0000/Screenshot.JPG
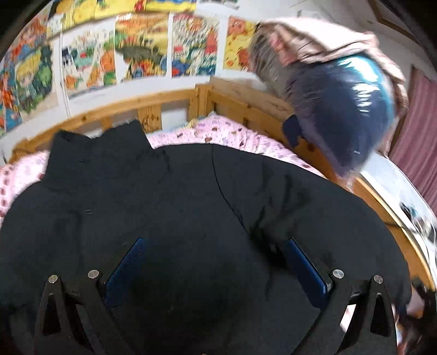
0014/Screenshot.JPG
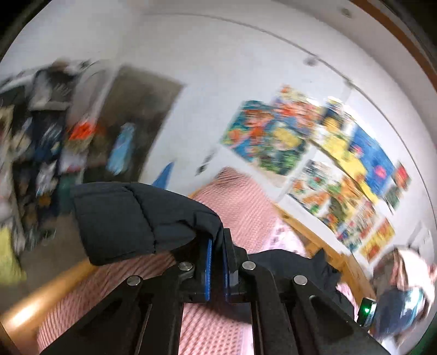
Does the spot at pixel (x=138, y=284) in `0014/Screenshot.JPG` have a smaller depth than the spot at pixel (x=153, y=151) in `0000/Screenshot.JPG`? yes
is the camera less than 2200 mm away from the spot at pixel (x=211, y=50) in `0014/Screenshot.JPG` yes
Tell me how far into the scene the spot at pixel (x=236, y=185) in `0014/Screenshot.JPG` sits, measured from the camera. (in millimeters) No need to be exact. 512
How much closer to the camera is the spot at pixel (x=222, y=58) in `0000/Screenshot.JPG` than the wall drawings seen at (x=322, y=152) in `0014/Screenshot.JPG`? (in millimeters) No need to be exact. 194
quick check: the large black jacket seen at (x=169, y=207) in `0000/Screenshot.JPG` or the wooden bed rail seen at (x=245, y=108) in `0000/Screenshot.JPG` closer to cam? large black jacket
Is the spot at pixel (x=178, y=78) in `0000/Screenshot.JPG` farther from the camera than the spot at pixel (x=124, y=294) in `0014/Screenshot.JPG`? yes
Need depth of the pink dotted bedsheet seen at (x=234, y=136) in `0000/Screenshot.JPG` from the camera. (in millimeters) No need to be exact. 406
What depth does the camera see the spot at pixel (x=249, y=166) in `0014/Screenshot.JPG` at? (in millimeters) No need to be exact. 1095
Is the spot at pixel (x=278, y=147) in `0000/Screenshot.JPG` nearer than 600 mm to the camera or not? yes
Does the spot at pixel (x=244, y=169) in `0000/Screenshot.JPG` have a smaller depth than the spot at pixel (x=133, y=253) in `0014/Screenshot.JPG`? no
